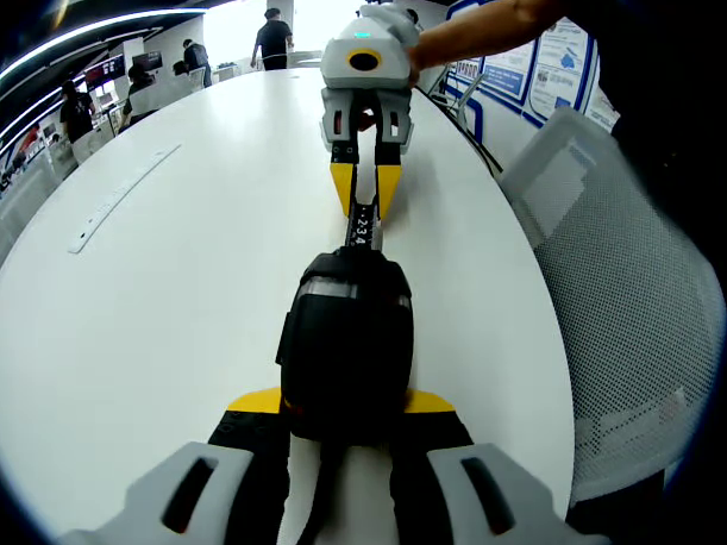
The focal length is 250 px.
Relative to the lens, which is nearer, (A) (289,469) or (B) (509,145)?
(A) (289,469)

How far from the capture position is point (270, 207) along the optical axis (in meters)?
0.238

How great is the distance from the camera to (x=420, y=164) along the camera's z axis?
335mm

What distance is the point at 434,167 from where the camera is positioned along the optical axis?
338 millimetres

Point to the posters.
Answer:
(570,57)

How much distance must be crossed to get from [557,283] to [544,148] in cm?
21.0

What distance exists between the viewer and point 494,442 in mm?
123

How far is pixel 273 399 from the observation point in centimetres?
9.3

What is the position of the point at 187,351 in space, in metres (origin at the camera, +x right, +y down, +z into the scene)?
(-0.122, 0.055, 0.137)

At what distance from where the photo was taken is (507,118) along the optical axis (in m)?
1.925

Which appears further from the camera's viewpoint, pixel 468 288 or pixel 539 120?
pixel 539 120

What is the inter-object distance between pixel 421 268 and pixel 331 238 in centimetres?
8.2

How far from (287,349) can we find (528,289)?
0.760 feet

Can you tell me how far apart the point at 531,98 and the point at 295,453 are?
2.695m

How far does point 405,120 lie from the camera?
0.199 meters

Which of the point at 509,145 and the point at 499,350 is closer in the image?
the point at 499,350

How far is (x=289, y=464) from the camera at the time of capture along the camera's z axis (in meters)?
0.106

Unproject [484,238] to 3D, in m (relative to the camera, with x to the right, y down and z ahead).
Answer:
(0.131, -0.037, 0.247)
